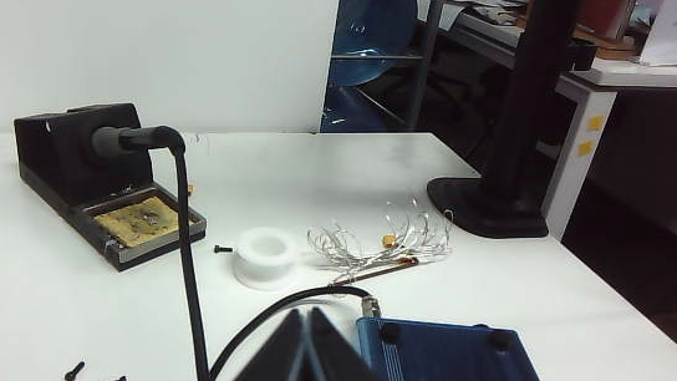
Q: Determine whether the tape roll @ (264, 262) is wider than 6 cm. (Y/N)
A: N
